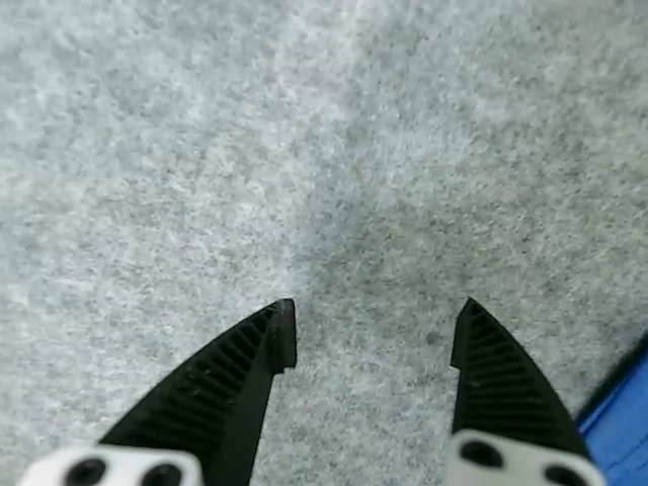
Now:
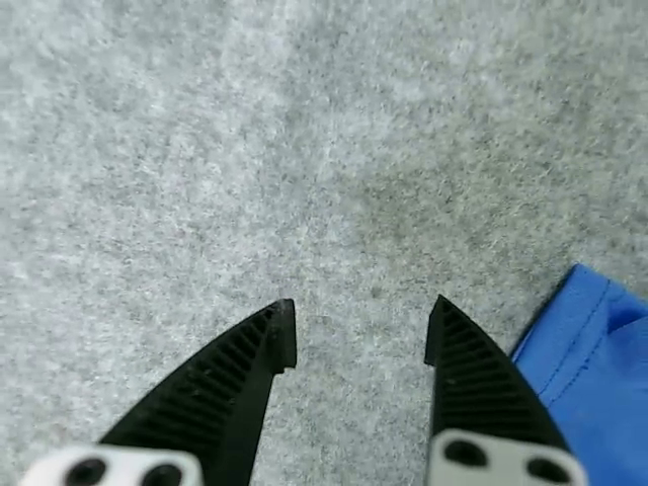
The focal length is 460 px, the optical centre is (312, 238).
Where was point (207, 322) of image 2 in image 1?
hidden
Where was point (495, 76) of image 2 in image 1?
[595, 99]
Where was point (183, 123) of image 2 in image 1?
[224, 133]
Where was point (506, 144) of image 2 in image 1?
[600, 178]
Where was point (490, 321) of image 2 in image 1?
[559, 376]
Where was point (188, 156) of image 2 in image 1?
[227, 173]
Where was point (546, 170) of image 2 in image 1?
[641, 210]
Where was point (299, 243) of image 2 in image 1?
[349, 279]
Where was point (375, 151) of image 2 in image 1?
[446, 178]
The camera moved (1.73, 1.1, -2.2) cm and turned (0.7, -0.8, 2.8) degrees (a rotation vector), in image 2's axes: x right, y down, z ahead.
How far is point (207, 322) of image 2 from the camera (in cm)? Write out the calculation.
Same point in image 1: hidden, so can't triangulate
Depth by eye ≈ 16.2 cm
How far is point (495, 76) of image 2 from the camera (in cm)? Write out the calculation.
Same point in image 1: (595, 99)
Lens distortion: small
With the camera's turn undone = (595, 99) rotated by (-0.7, 0.8, -2.8) degrees = (596, 90)
Parallax in x = 596 − 495 = 101 px
Pixels from centre = 596 − 312 = 284 px
Depth = (focal length × move right − pixels from centre × move ahead) / parallax = (460 × 1.73 − 284 × (-2.2)) / 101 = (795.8 − (-624.8)) / 101 = 1420.6 / 101 = 14.1 cm
